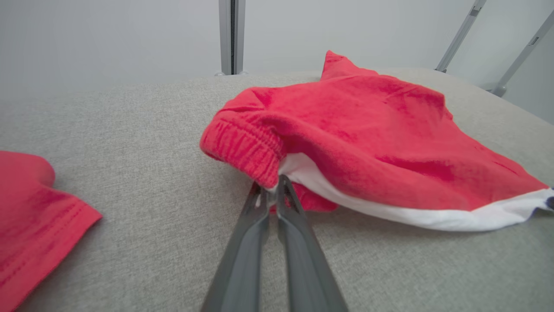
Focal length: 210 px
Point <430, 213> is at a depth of 12.9 cm.
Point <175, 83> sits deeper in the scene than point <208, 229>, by 15.9 cm.
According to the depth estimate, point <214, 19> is 52.3 cm from the camera.
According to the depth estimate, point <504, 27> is 94.1 cm from the camera.
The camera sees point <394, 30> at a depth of 75.6 cm.
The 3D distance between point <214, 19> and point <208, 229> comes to 57.3 cm.
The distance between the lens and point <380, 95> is 18.4 cm.
